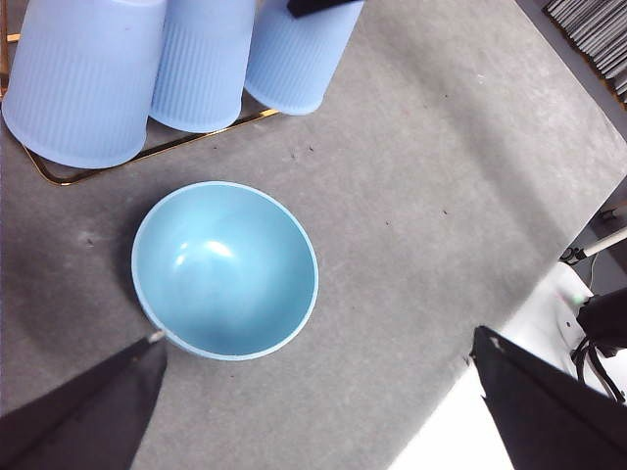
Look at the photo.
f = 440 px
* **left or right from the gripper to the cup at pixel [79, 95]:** left
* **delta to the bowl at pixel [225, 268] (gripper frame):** 0.071 meters to the left, then 0.068 meters down, then 0.195 meters forward
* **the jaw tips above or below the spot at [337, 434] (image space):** above
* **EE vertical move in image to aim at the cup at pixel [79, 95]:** up
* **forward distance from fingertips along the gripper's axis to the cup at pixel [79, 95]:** 0.148 meters
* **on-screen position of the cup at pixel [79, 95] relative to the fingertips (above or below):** above
